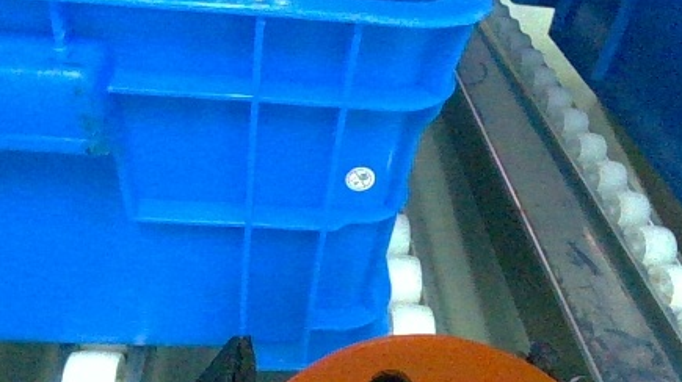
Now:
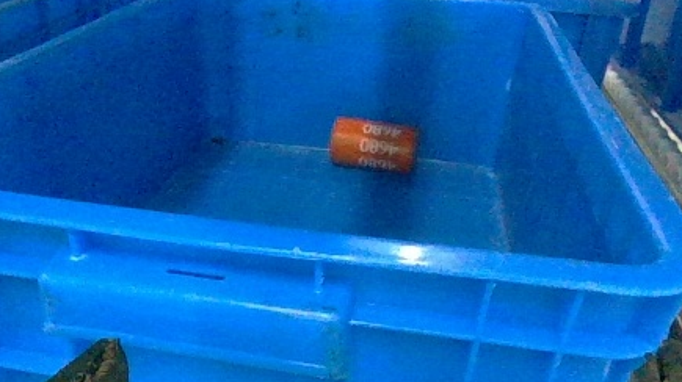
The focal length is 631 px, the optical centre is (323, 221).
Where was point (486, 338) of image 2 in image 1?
[265, 97]
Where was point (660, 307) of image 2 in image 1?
[444, 51]
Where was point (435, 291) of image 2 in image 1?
[201, 42]
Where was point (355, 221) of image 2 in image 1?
hidden
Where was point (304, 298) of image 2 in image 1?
[42, 56]
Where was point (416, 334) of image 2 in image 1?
[188, 99]
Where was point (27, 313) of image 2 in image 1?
out of view
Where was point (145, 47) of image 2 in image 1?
out of view
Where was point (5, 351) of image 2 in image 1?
out of view
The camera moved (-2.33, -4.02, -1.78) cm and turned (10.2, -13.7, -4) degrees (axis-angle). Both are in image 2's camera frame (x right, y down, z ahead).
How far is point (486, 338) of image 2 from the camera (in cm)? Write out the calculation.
In image 1: (265, 97)
Lens distortion: small
With the camera's turn undone = (265, 97) rotated by (-10.2, 13.7, 4) degrees = (421, 212)
Parallax in y = 212 - 338 = -126 px
Pixels from centre = 212 - 221 = -9 px
Depth = (focal length × move down - pixels from centre × move ahead) / parallax = (631 × (-4.02) - (-9) × (-1.78)) / (-126) = (-2536.62 - 16.02) / (-126) = -2552.64 / (-126) = 20.3 cm
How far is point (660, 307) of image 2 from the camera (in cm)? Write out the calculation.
In image 1: (444, 51)
Lens distortion: small
With the camera's turn undone = (444, 51) rotated by (-10.2, 13.7, 4) degrees = (613, 173)
Parallax in y = 173 - 307 = -134 px
Pixels from centre = 173 - 221 = -48 px
Depth = (focal length × move down - pixels from centre × move ahead) / parallax = (631 × (-4.02) - (-48) × (-1.78)) / (-134) = (-2536.62 - 85.44) / (-134) = -2622.06 / (-134) = 19.6 cm
